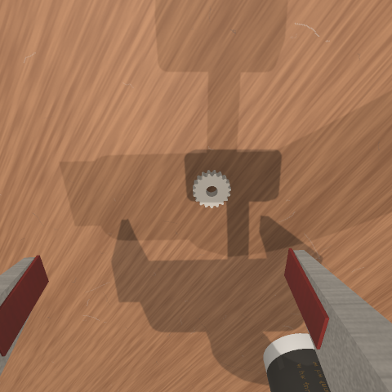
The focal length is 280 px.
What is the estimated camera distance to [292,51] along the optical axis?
0.513 feet

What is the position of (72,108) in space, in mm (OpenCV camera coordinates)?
(-75, -54, 168)

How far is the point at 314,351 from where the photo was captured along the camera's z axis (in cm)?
24.5

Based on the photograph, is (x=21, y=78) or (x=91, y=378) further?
(x=91, y=378)

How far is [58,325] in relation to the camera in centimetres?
25.5

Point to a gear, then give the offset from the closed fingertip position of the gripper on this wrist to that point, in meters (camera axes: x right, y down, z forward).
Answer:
(208, 182), offset (0.020, -0.035, 0.079)

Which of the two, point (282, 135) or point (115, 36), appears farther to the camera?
point (282, 135)

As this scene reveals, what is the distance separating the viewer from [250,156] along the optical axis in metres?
0.183

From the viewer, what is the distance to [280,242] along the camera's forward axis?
0.702 feet

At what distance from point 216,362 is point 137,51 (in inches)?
11.09

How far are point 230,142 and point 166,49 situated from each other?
0.065 meters

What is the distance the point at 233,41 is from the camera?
154 millimetres

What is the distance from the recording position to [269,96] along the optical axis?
167 mm

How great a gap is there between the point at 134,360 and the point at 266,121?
25.7cm

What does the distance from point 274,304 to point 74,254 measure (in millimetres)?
172

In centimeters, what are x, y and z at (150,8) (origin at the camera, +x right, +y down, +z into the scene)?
(-2.4, -9.9, 14.6)

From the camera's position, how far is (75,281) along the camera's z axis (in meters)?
0.231
